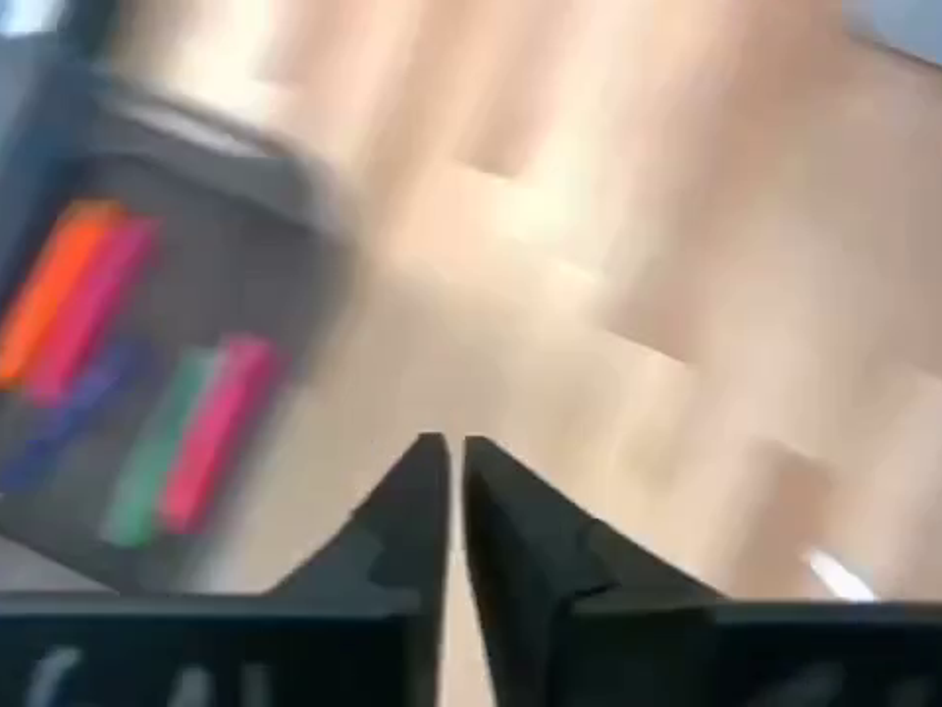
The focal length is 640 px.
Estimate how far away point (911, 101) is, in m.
0.25
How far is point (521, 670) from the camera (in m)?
0.07
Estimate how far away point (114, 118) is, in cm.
26.7
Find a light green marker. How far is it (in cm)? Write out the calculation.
Pixel: (130, 529)
Endpoints: (122, 545), (195, 350)
Span in pixels = √((195 - 122)² + (545 - 350)²) = 208 px
True span ≈ 8.7 cm
Depth = focal length × true span / span in pixels = 640 × 8.7 / 208 = 26.8 cm
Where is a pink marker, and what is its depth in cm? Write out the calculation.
Pixel: (95, 303)
Endpoints: (35, 402), (141, 221)
Span in pixels = √((141 - 35)² + (402 - 221)²) = 210 px
True span ≈ 8.8 cm
Depth = focal length × true span / span in pixels = 640 × 8.8 / 210 = 26.8 cm
